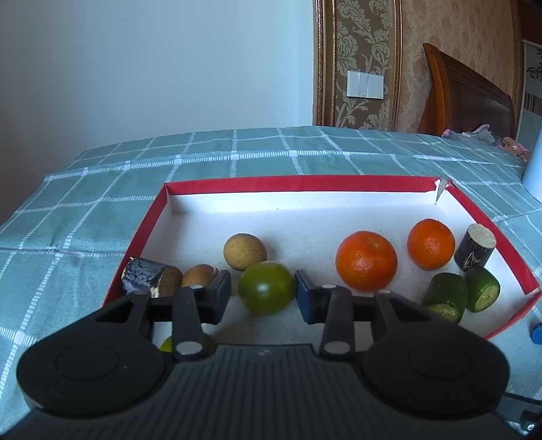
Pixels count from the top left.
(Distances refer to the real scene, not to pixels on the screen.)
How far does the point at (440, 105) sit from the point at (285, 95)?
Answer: ~71 centimetres
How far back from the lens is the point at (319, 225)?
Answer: ~23 centimetres
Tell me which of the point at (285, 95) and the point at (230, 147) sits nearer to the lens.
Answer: the point at (230, 147)
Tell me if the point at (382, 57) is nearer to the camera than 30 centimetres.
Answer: nope
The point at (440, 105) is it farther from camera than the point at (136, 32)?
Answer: yep
